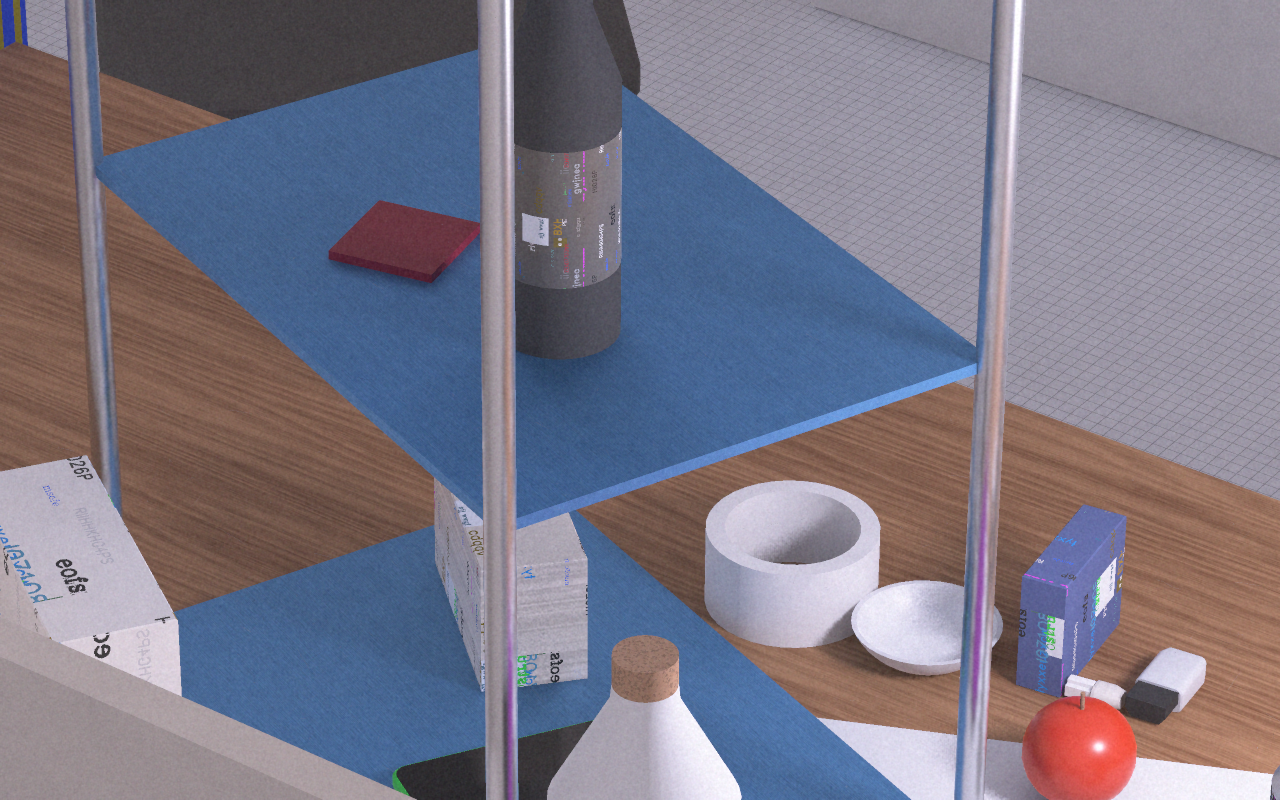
| camera depth of the spot at pixel column 491, row 714 | 2.40 m. |
| estimated depth of the box at pixel column 1070, row 600 | 2.74 m. |
| distance from camera to the spot at pixel column 1004, row 287 | 2.46 m. |
